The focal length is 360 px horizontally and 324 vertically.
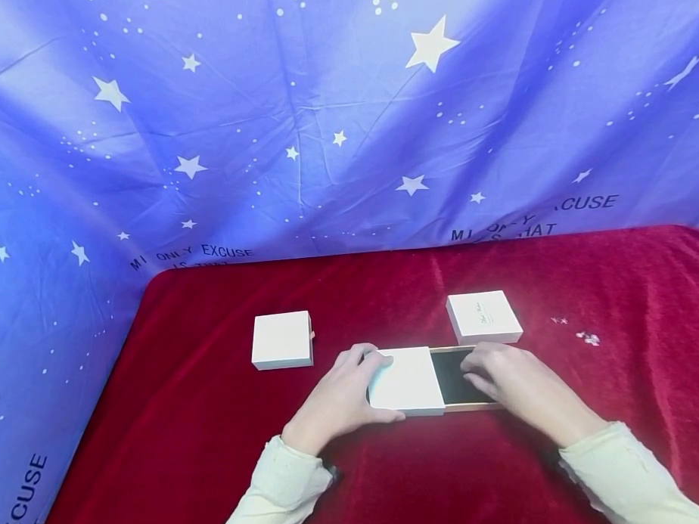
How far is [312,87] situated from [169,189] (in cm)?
27.5

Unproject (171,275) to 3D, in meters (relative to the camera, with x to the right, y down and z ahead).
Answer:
(-0.374, 0.031, 0.703)

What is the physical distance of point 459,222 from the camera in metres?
0.622

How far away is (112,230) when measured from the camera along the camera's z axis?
573 millimetres

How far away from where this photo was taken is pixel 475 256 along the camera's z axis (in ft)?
2.242

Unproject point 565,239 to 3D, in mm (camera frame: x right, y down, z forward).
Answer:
(371, -43, 692)

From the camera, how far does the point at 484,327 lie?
54.1 cm

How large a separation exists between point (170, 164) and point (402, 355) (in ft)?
1.470

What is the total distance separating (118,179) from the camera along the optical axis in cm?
49.6

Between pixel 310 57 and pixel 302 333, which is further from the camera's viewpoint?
pixel 302 333

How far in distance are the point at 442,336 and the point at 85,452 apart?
557 mm

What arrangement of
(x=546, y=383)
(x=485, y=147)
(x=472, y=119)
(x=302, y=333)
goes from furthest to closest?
1. (x=302, y=333)
2. (x=485, y=147)
3. (x=472, y=119)
4. (x=546, y=383)

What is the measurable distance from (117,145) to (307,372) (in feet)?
1.516

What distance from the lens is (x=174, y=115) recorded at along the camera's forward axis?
0.415 metres

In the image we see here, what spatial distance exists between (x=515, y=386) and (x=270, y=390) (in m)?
0.327

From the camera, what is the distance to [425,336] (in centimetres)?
57.0

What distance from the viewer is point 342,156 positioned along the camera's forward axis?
0.474 metres

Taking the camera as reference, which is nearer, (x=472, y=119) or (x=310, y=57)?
(x=310, y=57)

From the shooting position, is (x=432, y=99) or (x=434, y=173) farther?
(x=434, y=173)

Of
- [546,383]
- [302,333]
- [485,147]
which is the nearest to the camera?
[546,383]

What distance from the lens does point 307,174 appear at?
51.6 centimetres

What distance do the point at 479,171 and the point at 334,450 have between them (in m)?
0.471

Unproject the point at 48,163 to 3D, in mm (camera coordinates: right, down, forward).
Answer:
(-418, -153, 436)
